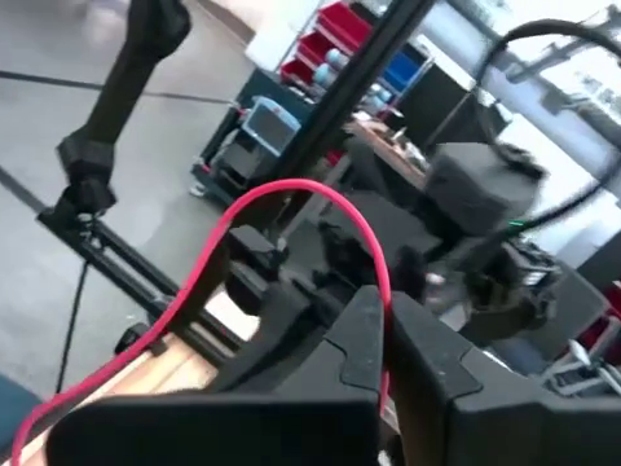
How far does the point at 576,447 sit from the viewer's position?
1.36 inches

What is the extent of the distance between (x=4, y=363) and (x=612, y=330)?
3.772 m

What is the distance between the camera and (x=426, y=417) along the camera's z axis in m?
0.068

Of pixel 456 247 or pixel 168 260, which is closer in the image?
pixel 456 247

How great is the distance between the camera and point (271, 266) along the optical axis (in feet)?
0.873

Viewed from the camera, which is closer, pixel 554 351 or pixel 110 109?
pixel 110 109

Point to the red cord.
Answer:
(378, 255)

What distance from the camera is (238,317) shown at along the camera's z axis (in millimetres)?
802

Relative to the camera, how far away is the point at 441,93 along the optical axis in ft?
11.198

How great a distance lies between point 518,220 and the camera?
0.240 m

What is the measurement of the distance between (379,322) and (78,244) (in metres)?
0.723

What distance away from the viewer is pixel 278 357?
0.214 m

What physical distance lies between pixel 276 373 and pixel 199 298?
1.572 feet

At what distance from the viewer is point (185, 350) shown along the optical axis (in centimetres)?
67.4

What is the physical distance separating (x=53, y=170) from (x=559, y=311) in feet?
10.032

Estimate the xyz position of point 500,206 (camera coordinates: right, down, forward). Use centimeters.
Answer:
(10.6, -1.5, 22.5)

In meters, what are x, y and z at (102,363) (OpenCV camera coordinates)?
(-0.692, 0.436, 1.457)

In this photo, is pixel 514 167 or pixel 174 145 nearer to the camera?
pixel 514 167
